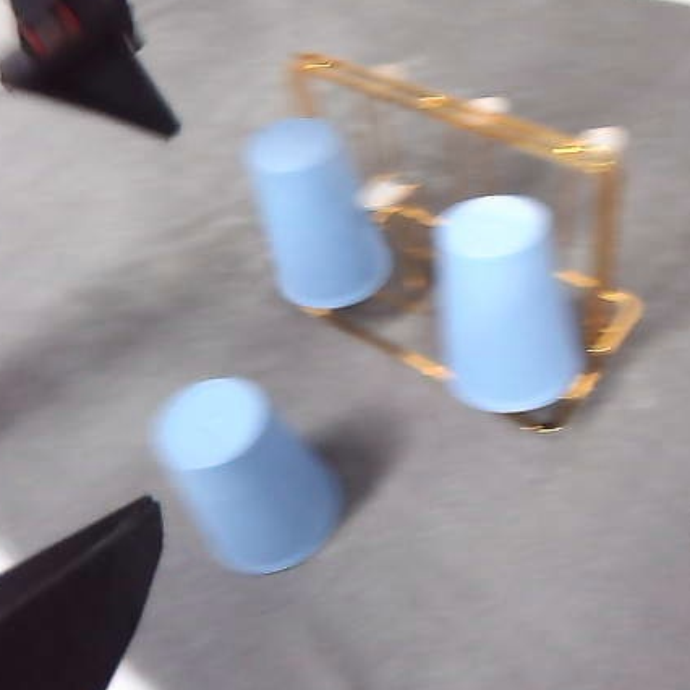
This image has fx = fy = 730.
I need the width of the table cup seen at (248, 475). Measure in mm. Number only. 76
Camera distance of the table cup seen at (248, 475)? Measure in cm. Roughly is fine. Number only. 38
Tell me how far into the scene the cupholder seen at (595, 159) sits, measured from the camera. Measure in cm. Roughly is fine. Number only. 37
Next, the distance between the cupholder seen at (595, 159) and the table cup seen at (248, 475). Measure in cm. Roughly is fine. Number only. 24
